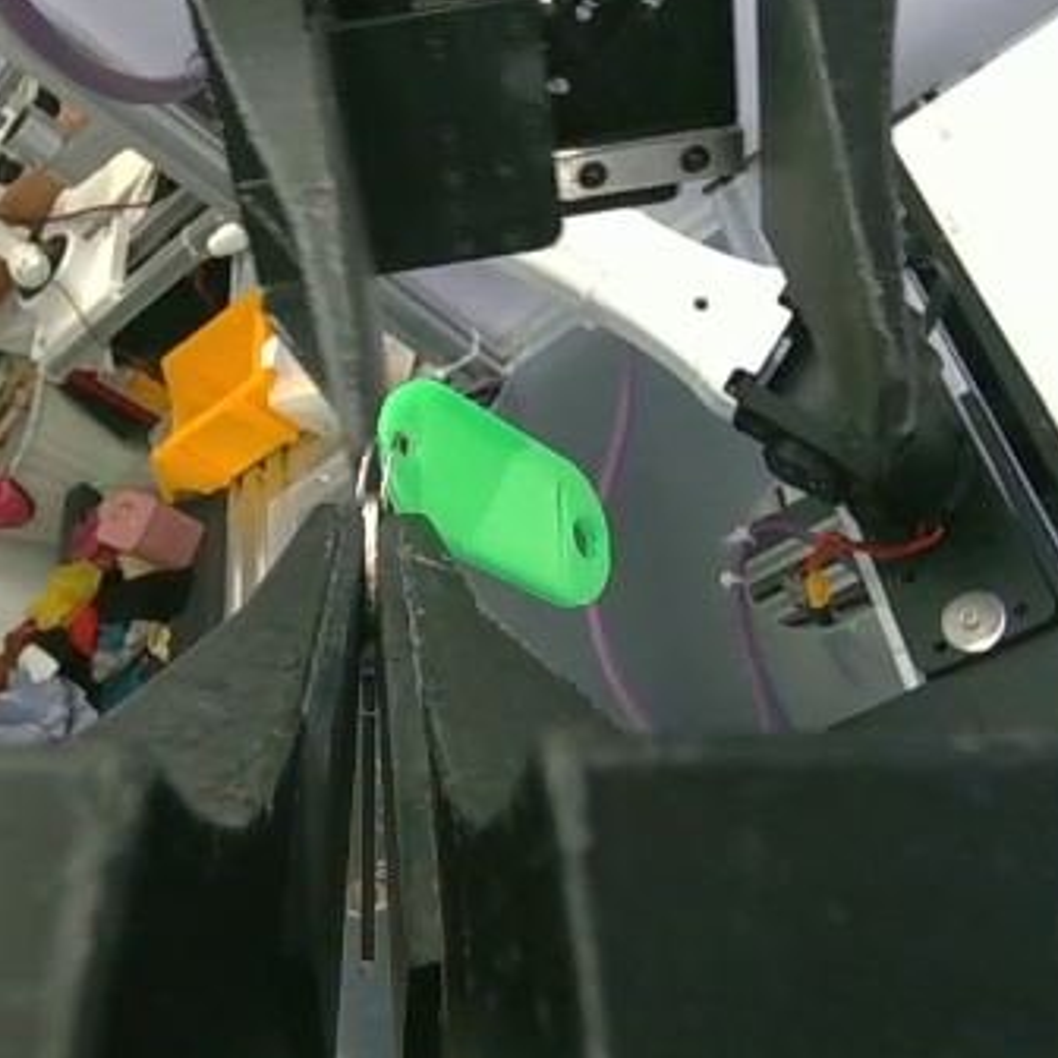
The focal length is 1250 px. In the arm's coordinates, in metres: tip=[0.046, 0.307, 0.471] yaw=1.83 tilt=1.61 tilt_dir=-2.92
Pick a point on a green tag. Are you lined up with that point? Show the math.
Green tag: at (508, 505)
Where the gripper would land if lowered vertically: right of the picture
Offset right in the picture ≈ 0.005 m, ignoring height (the point only appears left of the landing spot because of the viewpoint)
Offset up in the picture ≈ 0.013 m
Picture right, in the arm's axes = (cos(yaw), sin(yaw)) = (cos(1.83), sin(1.83)) = (-0.256, 0.967)
Picture up, in the arm's axes = (-sin(yaw), cos(yaw)) = (-0.967, -0.256)
Move = offset right × picture right + offset up × picture up = 0.005 × (-0.256, 0.967) + 0.013 × (-0.967, -0.256) = (-0.014, 0.002) m
Goal = tip + move = (0.046, 0.307) + (-0.014, 0.002) = (0.032, 0.309) m
Length of the move = √((-0.014)² + 0.002²) = 0.014 m
Lined up (within 0.02 m)? 0.014 < 0.02, so yes
